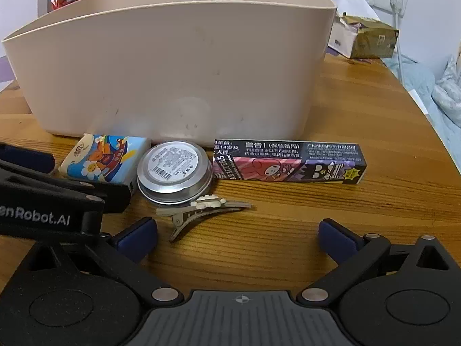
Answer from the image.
As the frame is displayed, does the bin @ <175, 65> sit down or up from the printed box @ <290, 166>?
up
Is the printed box @ <290, 166> narrow enough to fit in a gripper that opens to 1.3 cm? Answer yes or no.
no
Where the tin @ <174, 170> currently is, that's where the torn cardboard box @ <366, 36> should go; what's the move in the camera's left/right, up/down and forward/back directions? Give it in centimetres. Count left and down and forward as positive.
(+25.8, +22.0, -19.4)
Does the printed box @ <290, 166> appear to the left or to the right of the hair clip in the frame?
right
Would a person carrying the tissue pack over to the hair clip have to move it toward the right or the left side of the photo?
right
In the picture, would the printed box @ <290, 166> be moved right or left to get to the bin @ <175, 65>?
left
